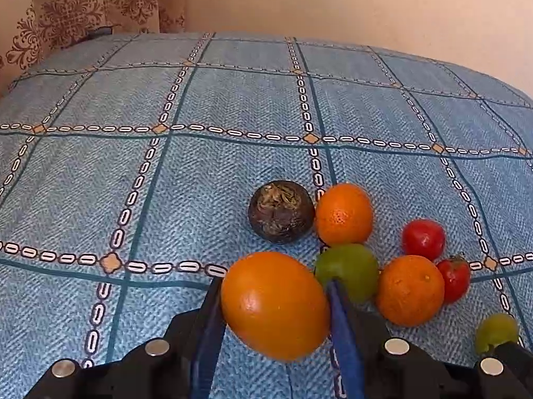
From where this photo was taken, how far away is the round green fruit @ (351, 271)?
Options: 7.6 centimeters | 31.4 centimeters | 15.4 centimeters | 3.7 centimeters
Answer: 15.4 centimeters
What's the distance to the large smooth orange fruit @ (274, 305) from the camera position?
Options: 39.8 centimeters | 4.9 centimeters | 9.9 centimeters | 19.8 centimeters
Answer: 9.9 centimeters
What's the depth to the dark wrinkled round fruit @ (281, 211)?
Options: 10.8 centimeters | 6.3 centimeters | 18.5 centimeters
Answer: 18.5 centimeters
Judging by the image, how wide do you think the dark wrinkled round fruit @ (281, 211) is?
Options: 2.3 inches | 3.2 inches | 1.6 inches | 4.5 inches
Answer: 1.6 inches
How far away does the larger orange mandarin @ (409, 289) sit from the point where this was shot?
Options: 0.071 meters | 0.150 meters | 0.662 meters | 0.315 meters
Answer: 0.150 meters
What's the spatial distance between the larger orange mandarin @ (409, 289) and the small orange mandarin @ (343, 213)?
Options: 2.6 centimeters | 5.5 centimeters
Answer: 5.5 centimeters
